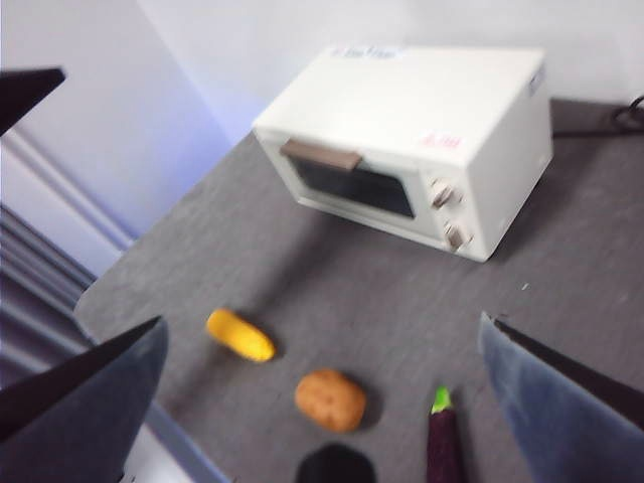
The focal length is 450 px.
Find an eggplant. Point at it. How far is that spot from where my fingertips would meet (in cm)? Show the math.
Where the fingertips would meet: pixel (329, 327), depth ≈ 13.4 cm
Eggplant: pixel (444, 445), depth ≈ 47.2 cm
Ahead = object depth - fingertip depth = 47.2 - 13.4 = 33.8 cm
Right of the fingertips ≈ 11.8 cm
Down from the fingertips ≈ 18.7 cm
Straight-line distance = √(ahead² + right² + down²) = √(33.8² + 11.8² + 18.7²) = 40.4 cm
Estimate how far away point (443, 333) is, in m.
0.583
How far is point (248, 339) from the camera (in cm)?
64.9
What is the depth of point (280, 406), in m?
0.602
